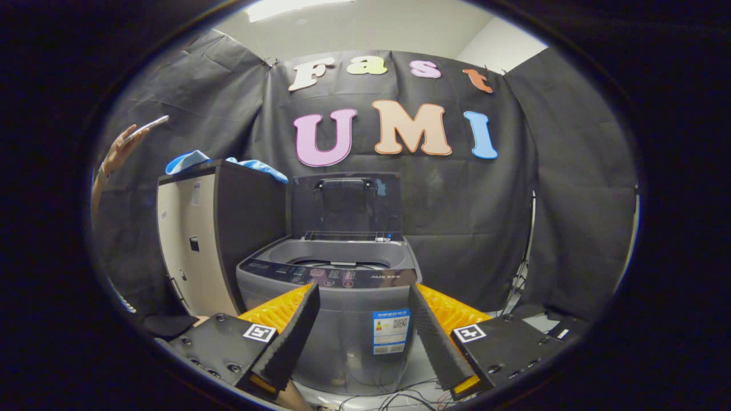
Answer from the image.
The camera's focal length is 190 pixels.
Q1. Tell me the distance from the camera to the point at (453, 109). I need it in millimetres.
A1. approximately 682 mm

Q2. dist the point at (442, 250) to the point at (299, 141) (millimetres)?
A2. approximately 813 mm

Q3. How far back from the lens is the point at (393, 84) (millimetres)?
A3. approximately 678 mm

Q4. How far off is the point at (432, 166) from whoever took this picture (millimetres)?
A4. approximately 703 mm

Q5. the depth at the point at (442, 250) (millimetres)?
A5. approximately 724 mm

